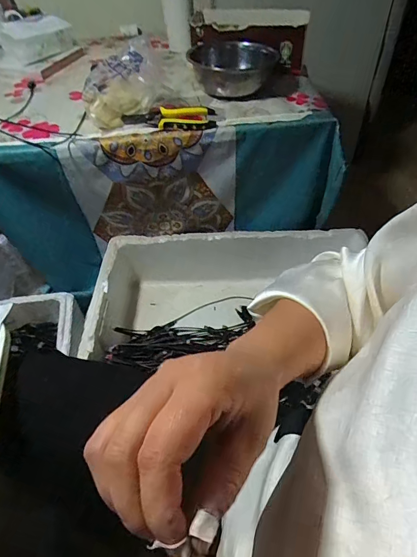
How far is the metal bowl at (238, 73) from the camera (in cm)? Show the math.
Opposite edges: (186, 58), (279, 58)
Physical size ≈ 19.3 cm
Size in pixels = 279 - 186 = 93 px
Focal length ≈ 370 px
Distance = focal length × physical size / size in pixels = 370 × 19.3 / 93 = 76.8 cm
